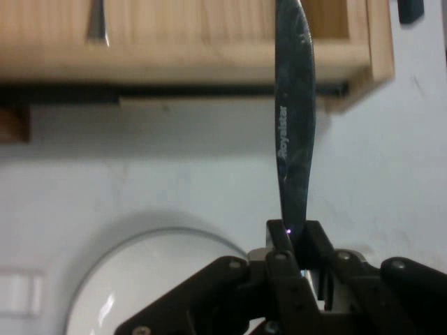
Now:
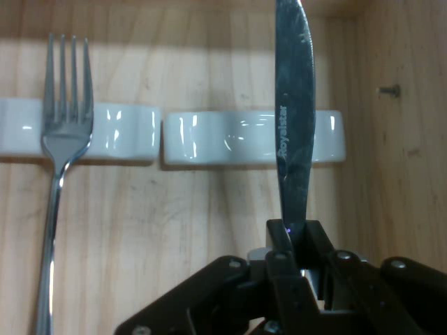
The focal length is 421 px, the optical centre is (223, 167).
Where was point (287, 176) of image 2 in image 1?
moved
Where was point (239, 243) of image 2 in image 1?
out of view
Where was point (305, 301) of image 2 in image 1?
on the gripper
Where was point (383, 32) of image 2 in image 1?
out of view
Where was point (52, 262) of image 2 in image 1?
out of view
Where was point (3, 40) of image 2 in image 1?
out of view
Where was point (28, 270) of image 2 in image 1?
out of view
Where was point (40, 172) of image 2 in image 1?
out of view
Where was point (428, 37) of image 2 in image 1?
out of view
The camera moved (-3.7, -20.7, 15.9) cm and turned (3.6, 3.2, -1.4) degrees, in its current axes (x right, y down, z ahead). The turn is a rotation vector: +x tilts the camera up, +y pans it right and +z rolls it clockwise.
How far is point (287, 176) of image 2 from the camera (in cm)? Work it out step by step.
Same point in image 1: it moved, so can't triangulate
Estimated depth ≈ 17.8 cm
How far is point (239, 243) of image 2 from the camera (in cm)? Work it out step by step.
Same point in image 1: out of view, so can't triangulate
Estimated depth ≈ 25.7 cm
